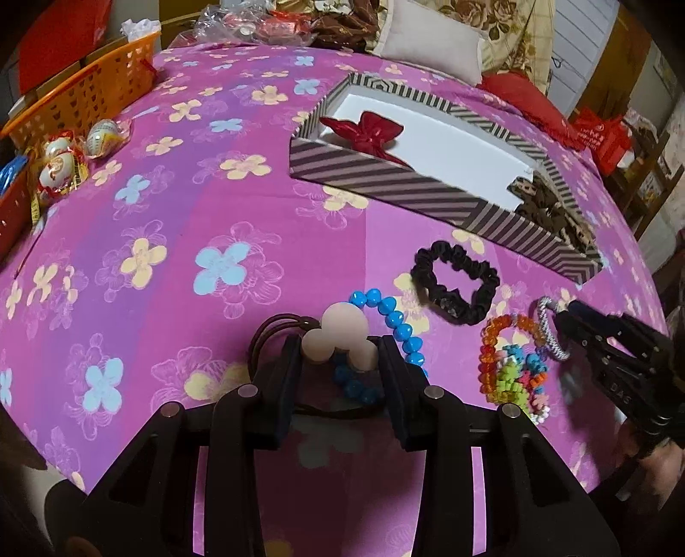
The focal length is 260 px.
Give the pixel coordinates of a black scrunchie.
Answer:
[456,282]

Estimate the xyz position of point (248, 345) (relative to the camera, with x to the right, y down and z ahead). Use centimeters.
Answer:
(-4.7, 3.4, 13.1)

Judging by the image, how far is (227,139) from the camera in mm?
218

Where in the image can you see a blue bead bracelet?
(396, 325)

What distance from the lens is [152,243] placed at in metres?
0.151

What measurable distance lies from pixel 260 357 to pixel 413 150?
245 millimetres

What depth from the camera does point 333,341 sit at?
0.112 meters

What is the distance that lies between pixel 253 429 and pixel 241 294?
9.5 centimetres

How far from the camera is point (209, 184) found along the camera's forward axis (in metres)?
0.184

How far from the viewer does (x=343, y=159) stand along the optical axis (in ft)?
0.565

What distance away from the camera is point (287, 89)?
27.8 cm

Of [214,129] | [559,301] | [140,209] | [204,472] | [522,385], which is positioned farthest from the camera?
[214,129]

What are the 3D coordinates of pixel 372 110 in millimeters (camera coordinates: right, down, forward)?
(43, -217, 286)

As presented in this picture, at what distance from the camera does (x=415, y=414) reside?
0.067 metres

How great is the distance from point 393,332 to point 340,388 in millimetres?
44

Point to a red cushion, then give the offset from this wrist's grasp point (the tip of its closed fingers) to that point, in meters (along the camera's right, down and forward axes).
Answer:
(531, 103), offset (0.611, -0.597, 0.391)

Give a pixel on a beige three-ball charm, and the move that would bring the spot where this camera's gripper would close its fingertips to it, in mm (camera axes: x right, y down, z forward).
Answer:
(340,338), offset (1, -9, -17)

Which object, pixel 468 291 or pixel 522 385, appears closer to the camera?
pixel 522 385

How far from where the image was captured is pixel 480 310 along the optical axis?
0.498ft

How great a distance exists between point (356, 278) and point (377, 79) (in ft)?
0.986

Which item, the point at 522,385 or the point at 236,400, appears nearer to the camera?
the point at 236,400

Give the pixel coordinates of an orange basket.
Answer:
(81,98)
